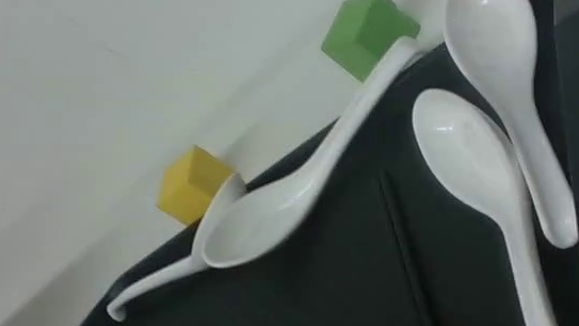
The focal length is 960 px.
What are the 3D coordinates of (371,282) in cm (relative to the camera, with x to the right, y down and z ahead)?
(3.8, 5.6, 44.9)

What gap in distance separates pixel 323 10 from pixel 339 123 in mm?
175

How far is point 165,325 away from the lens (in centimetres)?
59.2

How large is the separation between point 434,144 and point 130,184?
39.9cm

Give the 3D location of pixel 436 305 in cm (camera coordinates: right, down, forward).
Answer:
(6.2, 6.0, 40.4)

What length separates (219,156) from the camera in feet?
2.253

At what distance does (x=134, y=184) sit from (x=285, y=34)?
0.183 metres

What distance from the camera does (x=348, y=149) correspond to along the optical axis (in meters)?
0.525

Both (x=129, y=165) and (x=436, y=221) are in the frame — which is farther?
(x=129, y=165)

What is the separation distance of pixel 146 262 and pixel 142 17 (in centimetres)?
17.0

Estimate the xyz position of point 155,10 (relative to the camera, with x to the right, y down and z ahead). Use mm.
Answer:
(-92, -104, 676)

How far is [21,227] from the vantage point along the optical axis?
810 mm

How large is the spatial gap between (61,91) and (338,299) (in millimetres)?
341

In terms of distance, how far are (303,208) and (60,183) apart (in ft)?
1.057

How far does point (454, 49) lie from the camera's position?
0.446 meters

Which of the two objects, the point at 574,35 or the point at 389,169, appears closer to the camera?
the point at 574,35

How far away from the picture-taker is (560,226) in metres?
0.353

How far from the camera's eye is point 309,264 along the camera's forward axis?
500 mm

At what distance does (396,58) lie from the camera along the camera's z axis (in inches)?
19.88

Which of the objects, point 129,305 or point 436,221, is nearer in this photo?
point 436,221

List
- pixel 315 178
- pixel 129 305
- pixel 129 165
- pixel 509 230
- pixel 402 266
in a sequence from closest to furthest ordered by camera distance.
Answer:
pixel 509 230, pixel 402 266, pixel 315 178, pixel 129 305, pixel 129 165

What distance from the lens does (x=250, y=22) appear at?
2.243ft

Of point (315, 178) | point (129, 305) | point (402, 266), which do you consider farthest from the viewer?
point (129, 305)
